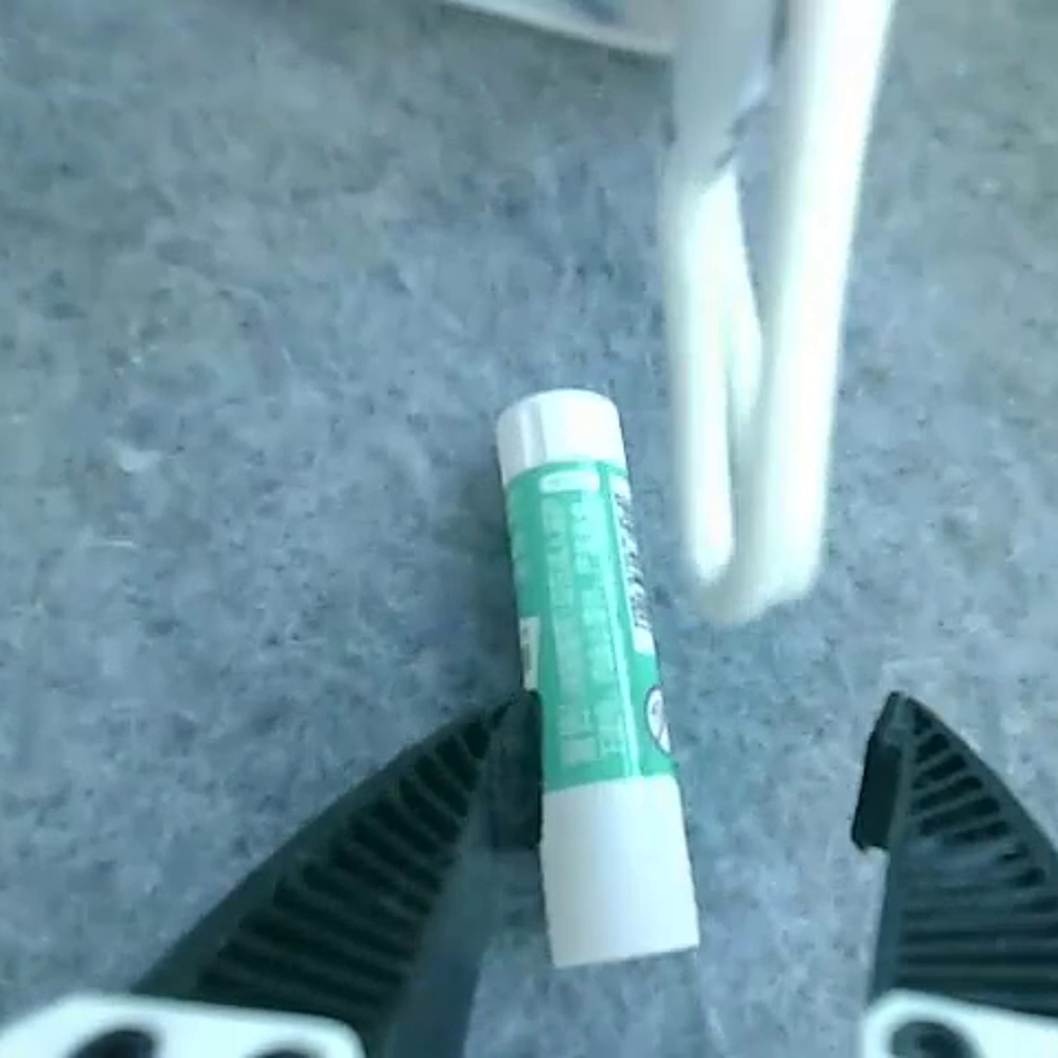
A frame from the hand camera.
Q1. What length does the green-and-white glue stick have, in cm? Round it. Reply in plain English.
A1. The overall length of the green-and-white glue stick works out to 8 centimeters.

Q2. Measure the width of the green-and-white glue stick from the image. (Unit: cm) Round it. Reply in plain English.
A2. For the green-and-white glue stick, the width is 2 centimeters.

